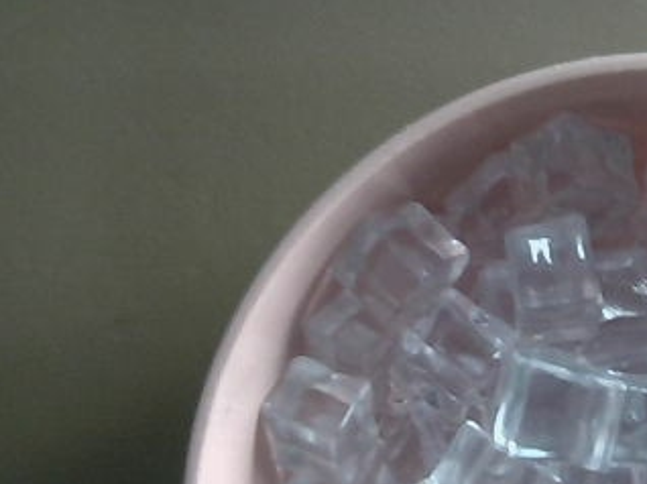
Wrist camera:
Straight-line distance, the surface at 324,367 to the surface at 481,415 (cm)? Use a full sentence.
The real-world distance between the surface at 324,367 and the surface at 481,415 is approximately 4.2 centimeters.
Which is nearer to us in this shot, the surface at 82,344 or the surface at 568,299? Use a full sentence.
Looking at the surface at 82,344 and the surface at 568,299, what sits nearer the lens is the surface at 568,299.
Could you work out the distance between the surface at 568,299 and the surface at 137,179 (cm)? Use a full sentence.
Measured point to point, the surface at 568,299 and the surface at 137,179 are 14.2 centimeters apart.
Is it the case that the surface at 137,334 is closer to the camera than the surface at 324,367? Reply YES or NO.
NO.
